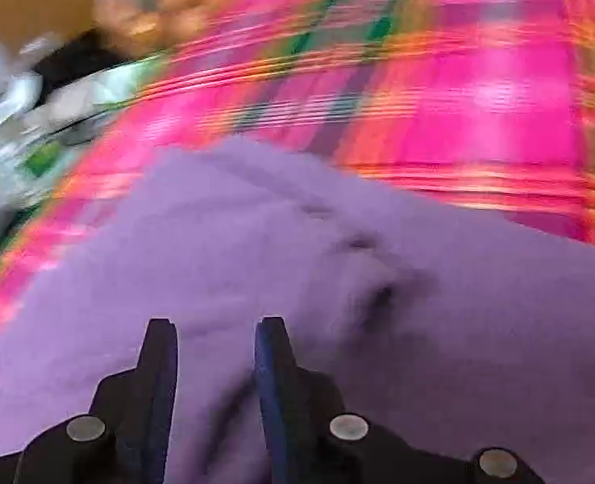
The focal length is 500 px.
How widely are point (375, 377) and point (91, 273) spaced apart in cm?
15.8

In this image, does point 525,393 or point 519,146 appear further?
point 519,146

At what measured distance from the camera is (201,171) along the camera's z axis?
257mm

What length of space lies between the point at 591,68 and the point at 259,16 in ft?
1.13

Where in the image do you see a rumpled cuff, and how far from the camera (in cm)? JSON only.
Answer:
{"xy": [366, 274], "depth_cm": 17.1}

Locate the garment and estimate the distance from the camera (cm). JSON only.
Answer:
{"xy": [543, 363], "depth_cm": 13.3}

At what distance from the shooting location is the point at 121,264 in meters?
0.23

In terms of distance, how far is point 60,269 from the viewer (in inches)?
10.03

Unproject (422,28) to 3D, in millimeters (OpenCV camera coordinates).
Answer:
(90, -142, 308)

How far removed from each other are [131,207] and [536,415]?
225 millimetres

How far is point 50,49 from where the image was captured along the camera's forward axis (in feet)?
3.00

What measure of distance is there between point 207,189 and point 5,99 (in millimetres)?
917

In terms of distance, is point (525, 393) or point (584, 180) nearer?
point (525, 393)

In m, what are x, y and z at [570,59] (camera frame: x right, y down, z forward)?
(0.151, -0.092, 0.224)

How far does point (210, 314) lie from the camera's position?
0.19m

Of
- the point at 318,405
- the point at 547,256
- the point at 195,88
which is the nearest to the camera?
the point at 318,405

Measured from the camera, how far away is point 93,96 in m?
0.87

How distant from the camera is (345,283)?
17.2 cm

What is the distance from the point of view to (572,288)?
0.462ft
